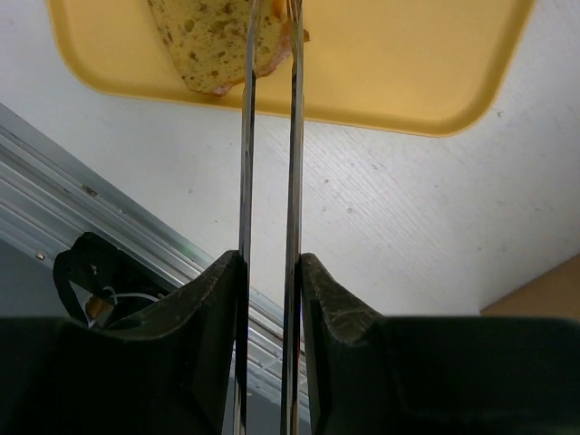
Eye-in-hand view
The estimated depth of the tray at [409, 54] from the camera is 24.2 centimeters.
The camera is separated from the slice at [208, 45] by 22.8 centimeters.
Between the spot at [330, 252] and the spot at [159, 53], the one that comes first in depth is the spot at [159, 53].
